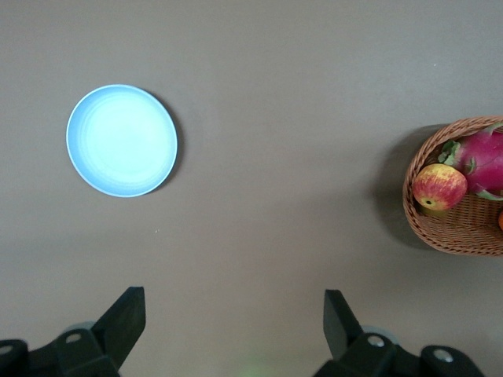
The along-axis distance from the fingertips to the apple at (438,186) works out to 304 mm.
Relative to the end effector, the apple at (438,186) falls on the right.
